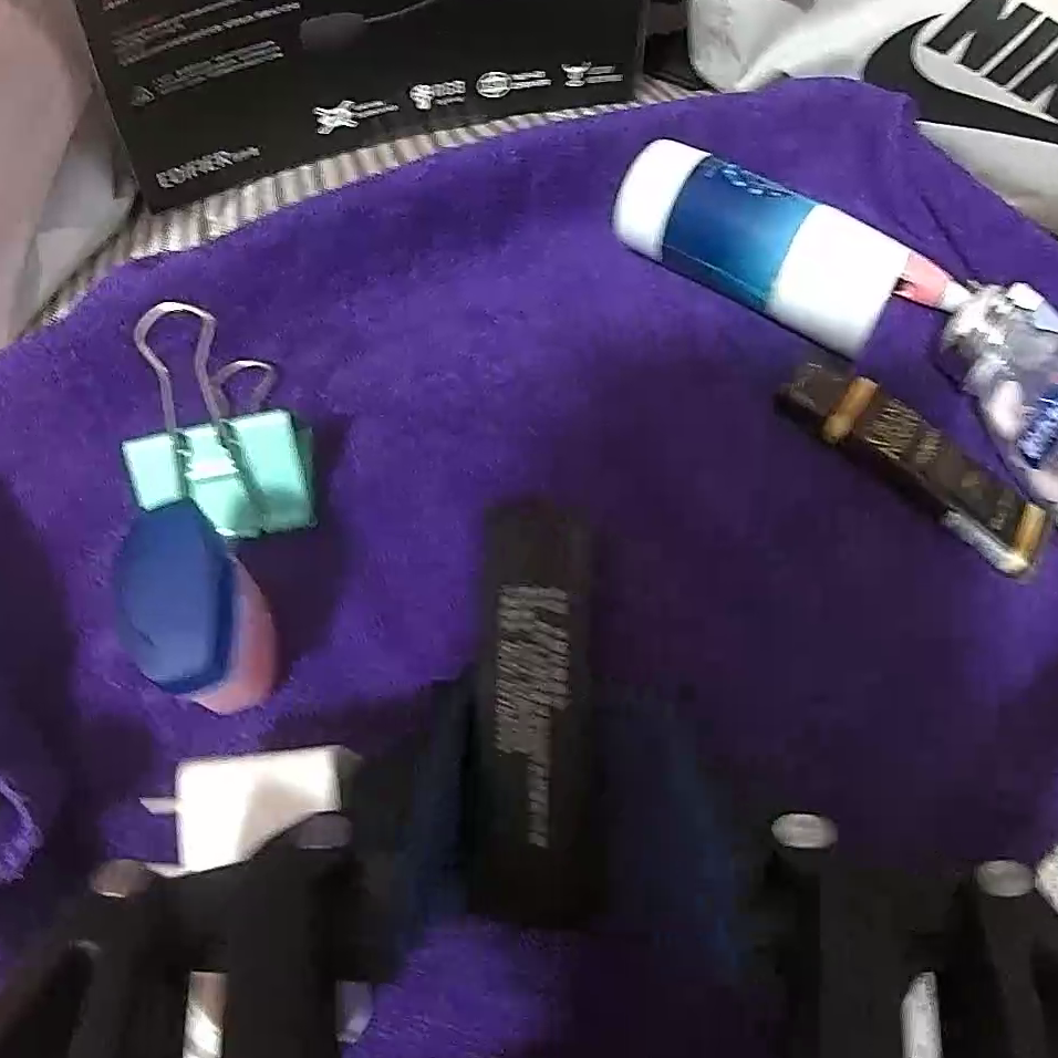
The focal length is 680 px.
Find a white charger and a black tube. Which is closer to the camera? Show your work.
White charger: at (263, 799), depth ≈ 9.4 cm
Black tube: at (535, 705), depth ≈ 11.7 cm
Depths: 9.4 < 11.7
Closer to the camera: white charger
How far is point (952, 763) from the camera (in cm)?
12.3
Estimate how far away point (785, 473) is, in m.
0.156
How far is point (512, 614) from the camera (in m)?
0.125
